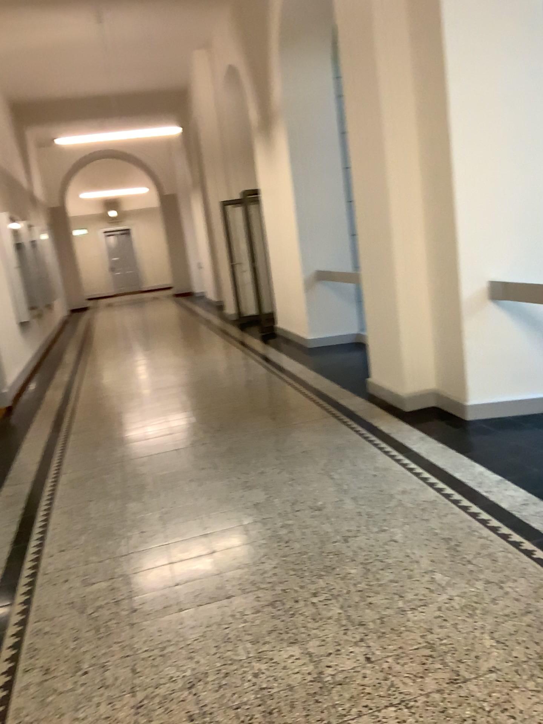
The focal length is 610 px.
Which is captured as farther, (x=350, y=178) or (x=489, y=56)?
(x=350, y=178)

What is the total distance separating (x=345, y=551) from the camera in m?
2.75

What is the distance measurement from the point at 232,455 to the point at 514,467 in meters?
1.81

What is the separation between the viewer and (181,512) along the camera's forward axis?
3395 millimetres

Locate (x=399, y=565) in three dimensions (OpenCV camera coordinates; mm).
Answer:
(537, 875, 2578)

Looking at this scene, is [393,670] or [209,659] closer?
[393,670]

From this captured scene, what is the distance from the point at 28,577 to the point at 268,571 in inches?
46.8

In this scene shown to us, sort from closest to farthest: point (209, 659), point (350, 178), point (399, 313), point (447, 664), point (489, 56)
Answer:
point (447, 664)
point (209, 659)
point (489, 56)
point (399, 313)
point (350, 178)

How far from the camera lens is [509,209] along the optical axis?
13.0 ft

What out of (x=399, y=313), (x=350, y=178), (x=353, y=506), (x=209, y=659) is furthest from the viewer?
(x=350, y=178)

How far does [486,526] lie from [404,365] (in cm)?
201

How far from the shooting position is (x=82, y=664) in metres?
2.23

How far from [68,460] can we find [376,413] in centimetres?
234

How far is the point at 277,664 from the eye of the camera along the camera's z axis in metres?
2.09

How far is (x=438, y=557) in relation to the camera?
2.60m

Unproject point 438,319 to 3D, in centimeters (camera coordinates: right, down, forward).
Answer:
(121, -29, 442)

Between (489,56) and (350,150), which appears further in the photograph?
(350,150)

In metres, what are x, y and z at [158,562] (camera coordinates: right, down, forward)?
(-0.54, 0.96, 2.88)

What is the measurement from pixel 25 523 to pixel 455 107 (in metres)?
3.66

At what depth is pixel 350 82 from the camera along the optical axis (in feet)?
14.9

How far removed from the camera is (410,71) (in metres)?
4.18

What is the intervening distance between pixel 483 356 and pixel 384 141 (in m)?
1.67

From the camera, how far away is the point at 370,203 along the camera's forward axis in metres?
4.62
